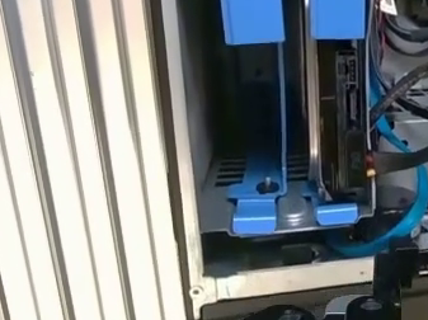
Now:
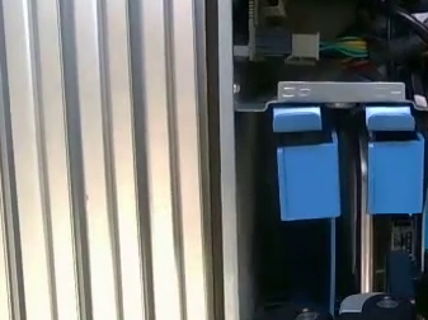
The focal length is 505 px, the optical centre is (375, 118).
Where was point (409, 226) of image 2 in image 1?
[353, 55]
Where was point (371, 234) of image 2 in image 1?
[316, 60]
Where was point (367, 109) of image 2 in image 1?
out of view
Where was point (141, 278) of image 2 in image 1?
[97, 151]
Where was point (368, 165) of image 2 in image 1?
out of view
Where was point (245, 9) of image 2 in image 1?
out of view
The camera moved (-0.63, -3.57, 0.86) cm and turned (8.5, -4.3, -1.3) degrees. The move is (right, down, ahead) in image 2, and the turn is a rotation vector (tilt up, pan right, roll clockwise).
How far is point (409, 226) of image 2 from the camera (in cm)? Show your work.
Same point in image 1: (353, 55)
Lens distortion: small
Without the rotation = (353, 55) rotated by (-8.5, 4.3, 1.3) degrees = (392, 130)
Shift in y = 130 - 226 = -96 px
Pixels from centre = 130 - 118 = 12 px
Depth = (focal length * move down - pixels from centre * move ahead) / shift = (505 * (-3.57) - 12 * 0.86) / (-96) = (-1802.85 - 10.32) / (-96) = -1813.17 / (-96) = 18.9 cm
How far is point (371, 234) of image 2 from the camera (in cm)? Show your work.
Same point in image 1: (316, 60)
Lens distortion: small
Without the rotation = (316, 60) rotated by (-8.5, 4.3, 1.3) degrees = (355, 134)
Shift in y = 134 - 234 = -100 px
Pixels from centre = 134 - 118 = 16 px
Depth = (focal length * move down - pixels from centre * move ahead) / shift = (505 * (-3.57) - 16 * 0.86) / (-100) = (-1802.85 - 13.76) / (-100) = -1816.61 / (-100) = 18.2 cm
